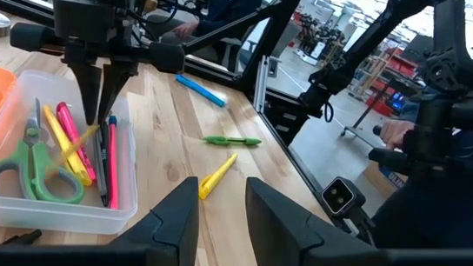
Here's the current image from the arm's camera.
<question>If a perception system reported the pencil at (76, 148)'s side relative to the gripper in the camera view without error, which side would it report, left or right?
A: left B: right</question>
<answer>A</answer>
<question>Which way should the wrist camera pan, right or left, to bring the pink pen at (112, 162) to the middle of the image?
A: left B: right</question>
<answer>A</answer>
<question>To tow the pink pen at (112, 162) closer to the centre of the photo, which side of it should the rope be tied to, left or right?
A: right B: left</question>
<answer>A</answer>
